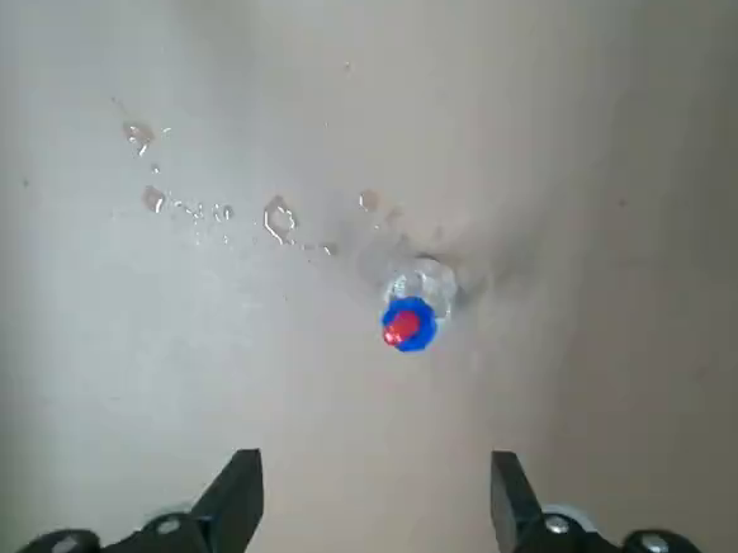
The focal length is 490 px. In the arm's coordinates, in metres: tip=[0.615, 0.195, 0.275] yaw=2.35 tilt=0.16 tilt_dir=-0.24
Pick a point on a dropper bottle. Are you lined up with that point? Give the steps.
Dropper bottle: at (414, 313)
Spot straight below the gripper: (428, 327)
Gap right in the image ≈ -0.010 m
Gap up in the image ≈ 0.008 m
Image right, in the arm's axes = (cos(yaw), sin(yaw)) = (cos(2.35), sin(2.35)) = (-0.703, 0.711)
Image up, in the arm's axes = (-sin(yaw), cos(yaw)) = (-0.711, -0.703)
Move = gap right × image right + gap up × image up = -0.010 × (-0.703, 0.711) + 0.008 × (-0.711, -0.703) = (0.001, -0.013) m
Target = tip + move = (0.615, 0.195) + (0.001, -0.013) = (0.616, 0.182) m
Length of the move = √(0.001² + (-0.013)²) = 0.013 m
Lined up (within 0.02 m)? 0.013 < 0.02, so yes
